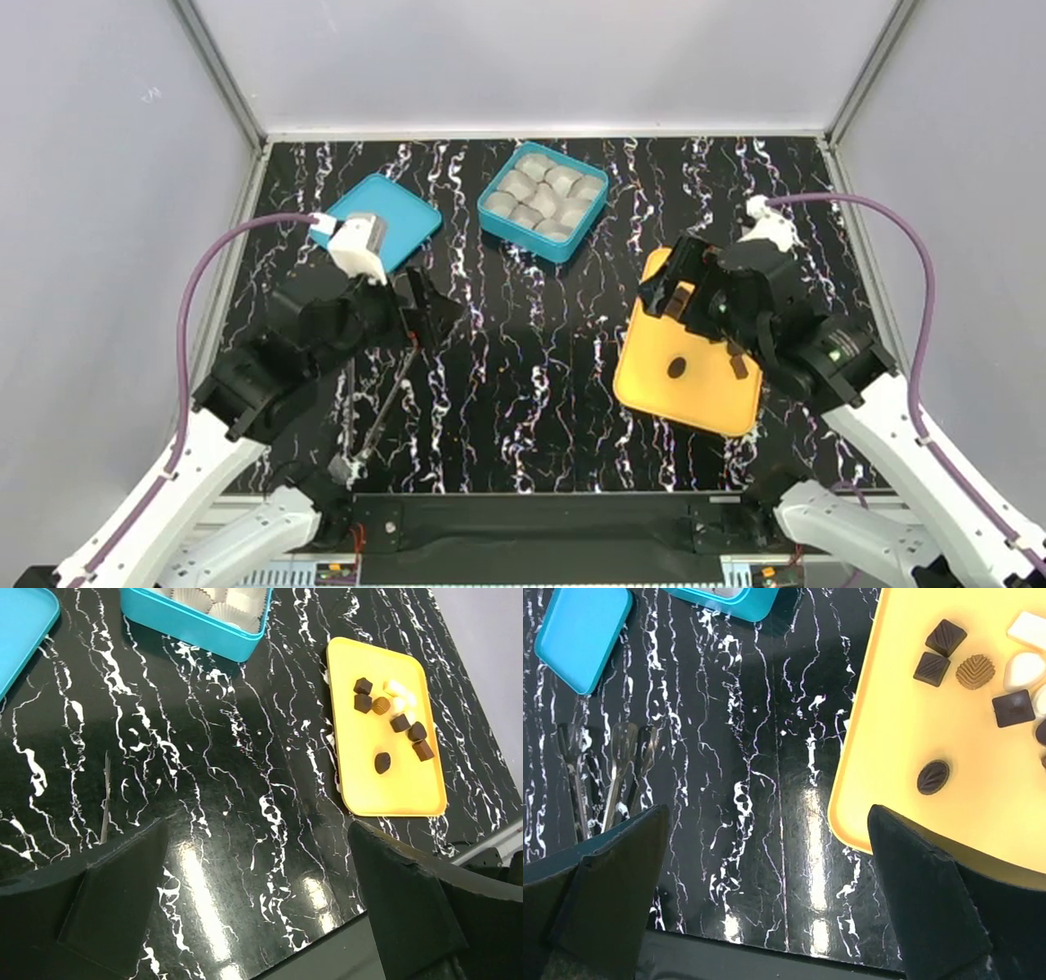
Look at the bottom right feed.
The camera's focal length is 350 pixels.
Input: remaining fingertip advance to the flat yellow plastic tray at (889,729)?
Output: Approximately 17.9 cm
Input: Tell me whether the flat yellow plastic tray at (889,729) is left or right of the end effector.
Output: Right
